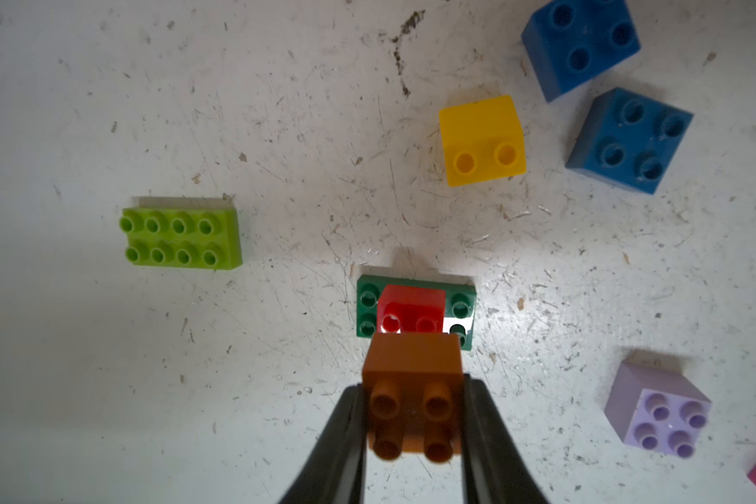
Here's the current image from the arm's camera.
(1) Suppose a cable pulls the red brick near x=410, y=305 and the brown lego brick near x=412, y=366 toward the lens at the same speed. Does the brown lego brick near x=412, y=366 arrive first?
A: no B: yes
Solution: B
(2) Which of the yellow brick near x=483, y=139 or the lime oblong brick near x=181, y=236 survives longer if the picture is cropped downward from its top?
A: the yellow brick B: the lime oblong brick
Solution: B
(3) Suppose a haze effect is added that grows stronger toward the bottom of the picture; which of the red brick near x=410, y=305 or the yellow brick near x=483, y=139 looks hazier?
A: the red brick B: the yellow brick
Solution: A
(4) Starting above the lime oblong brick near x=181, y=236, does the gripper need to move left in the image to reach the red brick near x=410, y=305?
A: yes B: no
Solution: B
(5) If a line-scan sensor read this frame column by column starting from the left edge, which would it capture first, the red brick near x=410, y=305 or the lime oblong brick near x=181, y=236?
A: the red brick B: the lime oblong brick
Solution: B
(6) If the lime oblong brick near x=181, y=236 and the brown lego brick near x=412, y=366 were slid sideways until both sat on one line of sight from the camera, which would block the view of the other, the lime oblong brick near x=181, y=236 or the brown lego brick near x=412, y=366?
A: the lime oblong brick B: the brown lego brick
Solution: B
